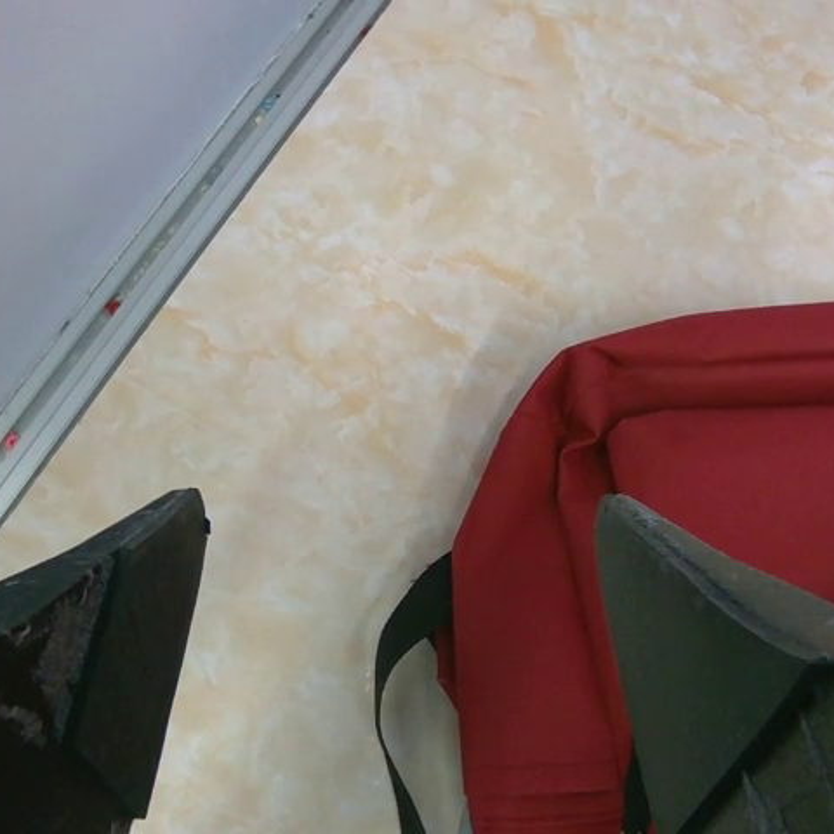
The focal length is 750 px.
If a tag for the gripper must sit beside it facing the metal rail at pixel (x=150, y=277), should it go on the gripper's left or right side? left
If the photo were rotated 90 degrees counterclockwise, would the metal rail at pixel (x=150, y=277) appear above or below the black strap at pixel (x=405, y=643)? below
